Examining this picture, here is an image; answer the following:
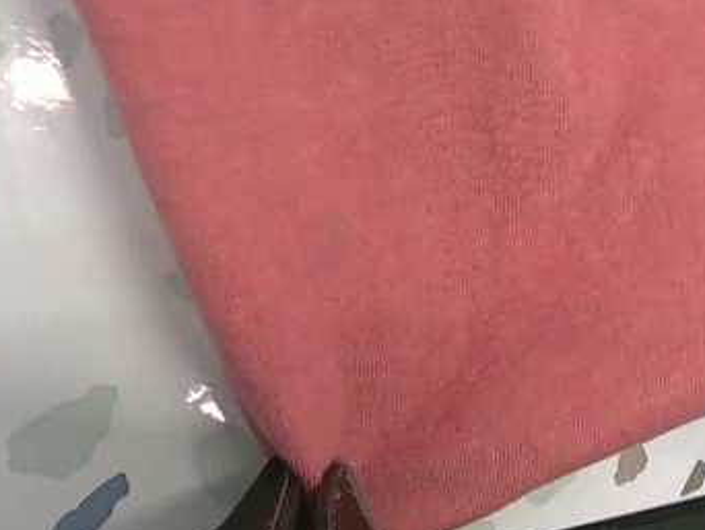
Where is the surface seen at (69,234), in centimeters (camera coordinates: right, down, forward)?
(-4.8, -0.5, 13.6)

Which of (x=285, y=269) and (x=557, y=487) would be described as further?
(x=557, y=487)

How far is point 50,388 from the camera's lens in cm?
13.4

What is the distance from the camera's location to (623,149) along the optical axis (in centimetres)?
16.3

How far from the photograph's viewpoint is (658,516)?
182 millimetres

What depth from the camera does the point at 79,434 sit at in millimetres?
136

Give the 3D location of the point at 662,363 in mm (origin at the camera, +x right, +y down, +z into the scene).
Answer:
(63, 20, 162)

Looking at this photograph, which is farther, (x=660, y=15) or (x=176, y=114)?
(x=660, y=15)

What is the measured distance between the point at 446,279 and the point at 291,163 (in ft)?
0.118

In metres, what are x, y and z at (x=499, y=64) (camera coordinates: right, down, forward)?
(0.028, -0.037, 0.155)

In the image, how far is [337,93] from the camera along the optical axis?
0.484 ft

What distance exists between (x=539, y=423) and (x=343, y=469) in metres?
0.043

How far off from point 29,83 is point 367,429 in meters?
0.083

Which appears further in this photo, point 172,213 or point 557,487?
point 557,487

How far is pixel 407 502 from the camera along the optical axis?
14.9 cm

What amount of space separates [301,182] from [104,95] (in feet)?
0.119

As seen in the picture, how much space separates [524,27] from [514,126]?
0.060 ft

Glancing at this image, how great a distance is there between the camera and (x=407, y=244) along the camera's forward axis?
15.1cm

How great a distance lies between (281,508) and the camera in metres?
0.115

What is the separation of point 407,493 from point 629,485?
2.44 inches

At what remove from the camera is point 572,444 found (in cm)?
15.6
